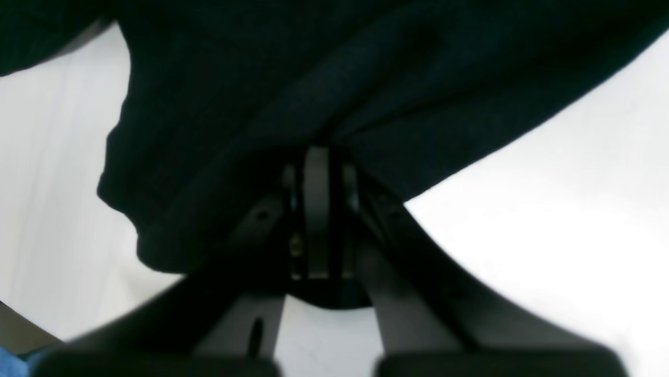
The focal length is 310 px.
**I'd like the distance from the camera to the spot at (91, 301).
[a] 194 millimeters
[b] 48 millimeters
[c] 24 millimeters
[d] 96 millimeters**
[a]

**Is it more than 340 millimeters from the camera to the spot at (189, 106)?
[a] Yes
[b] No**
[b]

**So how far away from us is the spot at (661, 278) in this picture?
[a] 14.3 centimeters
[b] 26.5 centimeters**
[a]

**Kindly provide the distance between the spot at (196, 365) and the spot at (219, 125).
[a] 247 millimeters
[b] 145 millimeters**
[b]

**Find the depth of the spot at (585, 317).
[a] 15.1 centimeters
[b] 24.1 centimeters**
[a]

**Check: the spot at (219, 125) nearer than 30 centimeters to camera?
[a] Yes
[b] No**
[a]

